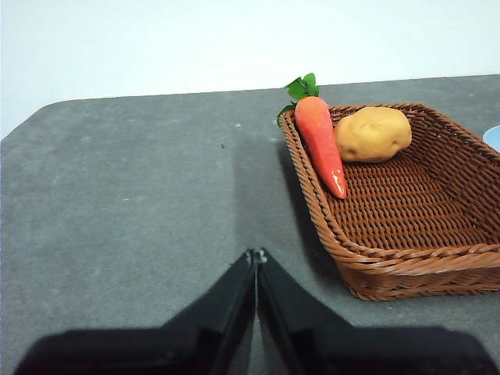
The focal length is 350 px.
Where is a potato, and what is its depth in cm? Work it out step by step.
Pixel: (370, 136)
Edge pixels: (335, 134), (411, 134)
Apparent span = 411 - 335 = 76 px
Real span: about 8.5 cm
Distance = focal length * real span / apparent span = 350 * 8.5 / 76 = 39.1 cm
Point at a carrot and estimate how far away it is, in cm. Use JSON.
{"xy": [313, 120], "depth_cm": 40.3}
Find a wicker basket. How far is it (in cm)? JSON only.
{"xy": [414, 230], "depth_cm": 32.2}
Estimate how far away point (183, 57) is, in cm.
69.1
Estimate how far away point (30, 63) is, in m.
0.664
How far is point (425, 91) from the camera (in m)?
0.701
